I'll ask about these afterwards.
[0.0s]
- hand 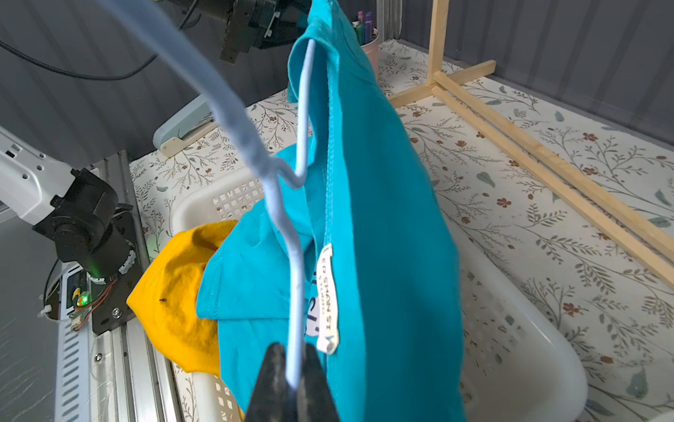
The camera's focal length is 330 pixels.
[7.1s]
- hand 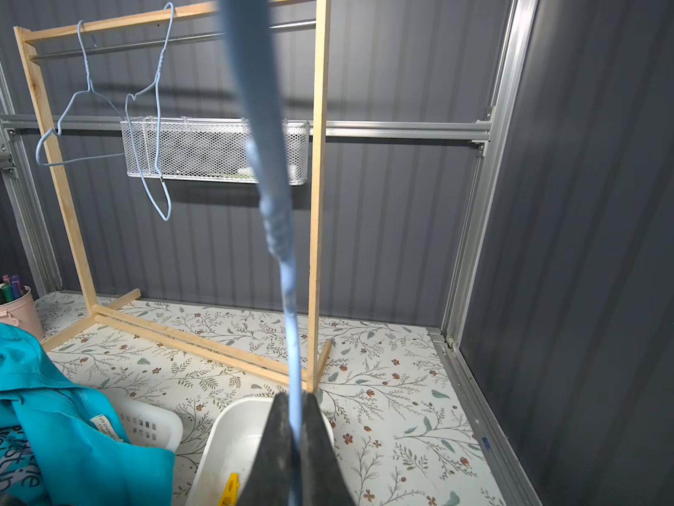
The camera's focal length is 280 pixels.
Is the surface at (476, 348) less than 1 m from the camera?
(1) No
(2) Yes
(2)
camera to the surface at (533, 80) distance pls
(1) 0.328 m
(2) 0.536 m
(2)
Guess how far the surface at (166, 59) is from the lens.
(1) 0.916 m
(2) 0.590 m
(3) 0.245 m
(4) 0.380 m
(2)
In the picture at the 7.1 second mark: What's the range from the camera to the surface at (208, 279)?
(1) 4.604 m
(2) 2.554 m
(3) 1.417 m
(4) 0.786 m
(4)
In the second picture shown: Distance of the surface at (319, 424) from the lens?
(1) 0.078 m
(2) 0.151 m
(1)
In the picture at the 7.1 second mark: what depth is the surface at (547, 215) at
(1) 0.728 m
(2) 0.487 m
(2)
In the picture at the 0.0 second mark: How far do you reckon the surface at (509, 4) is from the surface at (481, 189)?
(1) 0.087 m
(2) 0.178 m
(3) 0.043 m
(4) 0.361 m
(4)
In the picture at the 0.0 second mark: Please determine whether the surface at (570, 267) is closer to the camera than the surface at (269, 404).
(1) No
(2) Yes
(1)
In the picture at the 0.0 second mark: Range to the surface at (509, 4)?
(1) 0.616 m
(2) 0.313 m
(1)
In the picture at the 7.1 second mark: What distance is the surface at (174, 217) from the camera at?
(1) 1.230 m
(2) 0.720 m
(2)
